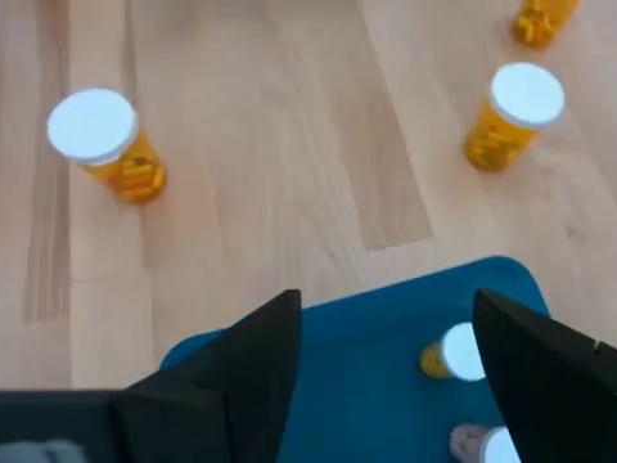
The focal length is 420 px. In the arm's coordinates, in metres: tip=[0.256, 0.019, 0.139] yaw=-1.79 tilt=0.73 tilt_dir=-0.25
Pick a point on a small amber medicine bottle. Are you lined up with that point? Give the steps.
Small amber medicine bottle: at (97, 135)
Spot straight below the gripper: (355, 355)
Error right in the image: about -0.142 m
Error up in the image: about 0.105 m
Image right, in the arm's axes = (cos(yaw), sin(yaw)) = (cos(-1.79), sin(-1.79)) = (-0.217, -0.976)
Image up, in the arm's axes = (-sin(yaw), cos(yaw)) = (0.976, -0.217)
Move = error right * image right + error up * image up = -0.142 * (-0.217, -0.976) + 0.105 * (0.976, -0.217) = (0.133, 0.116) m
Target = tip + move = (0.256, 0.019) + (0.133, 0.116) = (0.389, 0.135) m
Length of the move = sqrt(0.133^2 + 0.116^2) = 0.176 m
Lined up (within 0.02 m)? 0.176 >= 0.02, so no
